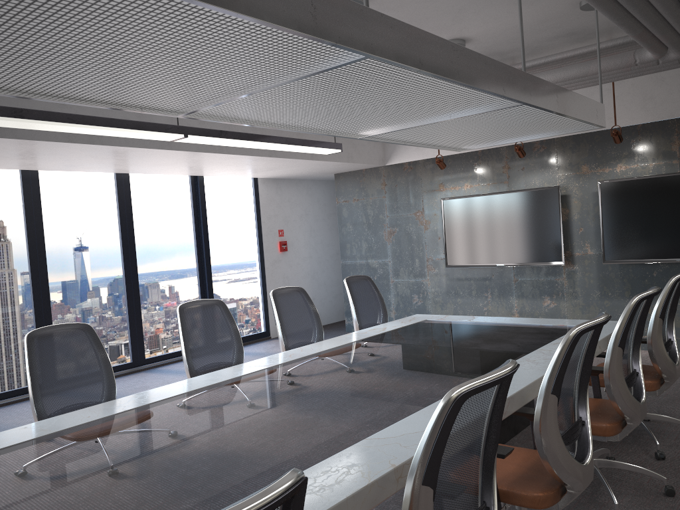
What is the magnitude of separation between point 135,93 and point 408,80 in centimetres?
133

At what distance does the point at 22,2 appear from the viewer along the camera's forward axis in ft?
5.64

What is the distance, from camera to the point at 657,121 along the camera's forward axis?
6.42m

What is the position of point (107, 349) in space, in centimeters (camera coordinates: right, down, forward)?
(-291, 119, 738)

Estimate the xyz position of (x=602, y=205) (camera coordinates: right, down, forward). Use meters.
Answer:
(3.00, -0.57, 6.73)

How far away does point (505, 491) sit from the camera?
2.45 meters

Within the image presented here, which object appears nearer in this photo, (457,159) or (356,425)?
(356,425)

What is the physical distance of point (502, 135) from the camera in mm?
5086

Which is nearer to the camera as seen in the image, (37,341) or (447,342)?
(37,341)

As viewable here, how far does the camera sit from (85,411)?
3073mm

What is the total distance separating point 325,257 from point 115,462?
8.22 m

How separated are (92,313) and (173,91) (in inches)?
204

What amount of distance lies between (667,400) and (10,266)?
21.9 feet

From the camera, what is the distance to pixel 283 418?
2.71m

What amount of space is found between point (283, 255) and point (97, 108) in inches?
185

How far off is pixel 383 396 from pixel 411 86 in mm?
1604

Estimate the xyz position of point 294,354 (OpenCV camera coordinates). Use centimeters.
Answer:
(-32, 70, 416)

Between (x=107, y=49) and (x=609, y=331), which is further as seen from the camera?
(x=609, y=331)

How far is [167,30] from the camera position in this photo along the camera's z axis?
2020mm

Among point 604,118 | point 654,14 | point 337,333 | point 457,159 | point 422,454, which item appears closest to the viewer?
point 422,454

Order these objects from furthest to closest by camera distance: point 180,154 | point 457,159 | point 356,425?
point 457,159 → point 180,154 → point 356,425

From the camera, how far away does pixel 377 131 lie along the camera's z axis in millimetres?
4373

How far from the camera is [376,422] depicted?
2.55 metres
